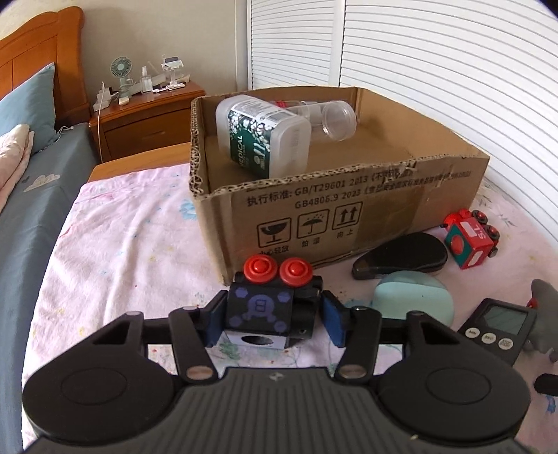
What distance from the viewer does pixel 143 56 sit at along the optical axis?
94.2 centimetres

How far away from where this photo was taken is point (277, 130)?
184 millimetres

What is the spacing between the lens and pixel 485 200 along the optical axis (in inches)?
9.77

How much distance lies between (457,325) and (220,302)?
0.163 metres

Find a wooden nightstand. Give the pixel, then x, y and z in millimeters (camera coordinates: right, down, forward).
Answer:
(146,119), at (-494, -442, 843)

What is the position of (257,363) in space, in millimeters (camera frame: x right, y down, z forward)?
(-10, 74, 136)

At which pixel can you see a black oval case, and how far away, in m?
(401, 258), 0.178 m

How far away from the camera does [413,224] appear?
19.2 cm

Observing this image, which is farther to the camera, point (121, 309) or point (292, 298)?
point (121, 309)

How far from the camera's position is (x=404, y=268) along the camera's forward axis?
171 mm

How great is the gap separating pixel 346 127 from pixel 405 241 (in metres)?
0.172

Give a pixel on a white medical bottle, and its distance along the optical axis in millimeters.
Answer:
(262, 136), 194 millimeters

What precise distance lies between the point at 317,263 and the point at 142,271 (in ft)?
0.439

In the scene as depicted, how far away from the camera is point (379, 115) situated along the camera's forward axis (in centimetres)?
32.4

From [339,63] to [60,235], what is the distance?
2.539ft

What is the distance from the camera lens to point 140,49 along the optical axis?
0.911 meters

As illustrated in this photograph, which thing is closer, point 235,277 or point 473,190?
point 235,277

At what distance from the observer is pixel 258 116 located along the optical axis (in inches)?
7.61

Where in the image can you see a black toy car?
[260,307]

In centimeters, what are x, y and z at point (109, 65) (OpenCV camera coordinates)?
(-80.9, -82.4, 86.9)

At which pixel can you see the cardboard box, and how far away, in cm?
[349,196], 14.9 cm

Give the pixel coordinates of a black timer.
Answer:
(499, 328)

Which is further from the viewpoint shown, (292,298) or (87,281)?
(87,281)
